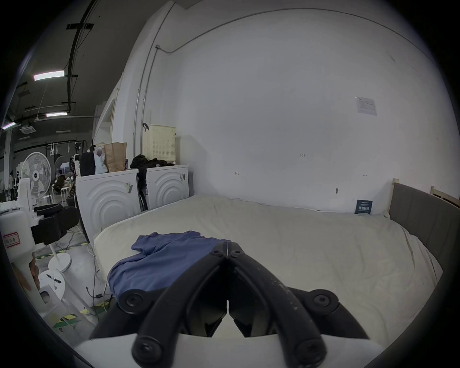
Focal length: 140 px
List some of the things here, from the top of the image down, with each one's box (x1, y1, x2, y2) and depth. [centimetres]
- cream plastic basket: [142, 125, 176, 162]; 142.6 cm
- brown paper bag: [104, 142, 127, 172]; 84.6 cm
- black cloth: [130, 155, 174, 193]; 124.6 cm
- white washing machine: [143, 165, 189, 210]; 129.5 cm
- blue shirt: [108, 231, 223, 299]; 44.6 cm

